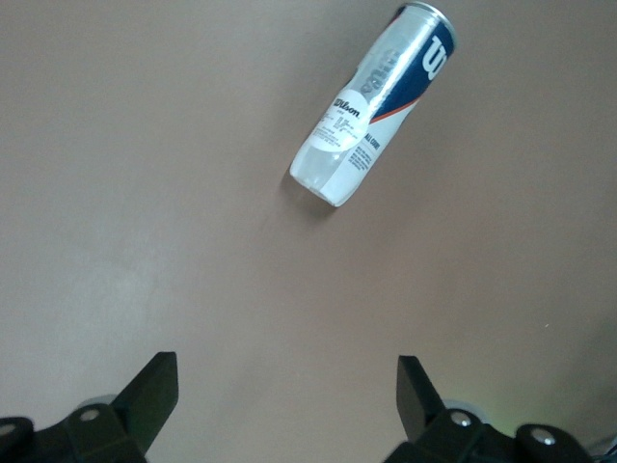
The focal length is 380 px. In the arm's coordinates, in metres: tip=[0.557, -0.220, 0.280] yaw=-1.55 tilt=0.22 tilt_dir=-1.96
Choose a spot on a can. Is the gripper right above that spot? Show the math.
Can: at (354, 130)
Where the gripper would land: (254, 247)
Error right in the picture ≈ 0.100 m
Error up in the picture ≈ 0.127 m
Picture right, in the arm's axes = (cos(yaw), sin(yaw)) = (cos(-1.55), sin(-1.55)) = (0.021, -1.000)
Picture up, in the arm's axes = (-sin(yaw), cos(yaw)) = (1.000, 0.021)
Move = error right * picture right + error up * picture up = 0.100 * (0.021, -1.000) + 0.127 * (1.000, 0.021) = (0.129, -0.097) m
Goal = tip + move = (0.557, -0.220) + (0.129, -0.097) = (0.686, -0.317) m
Length of the move = sqrt(0.129^2 + (-0.097)^2) = 0.161 m
Lined up (within 0.02 m)? 0.161 >= 0.02, so no
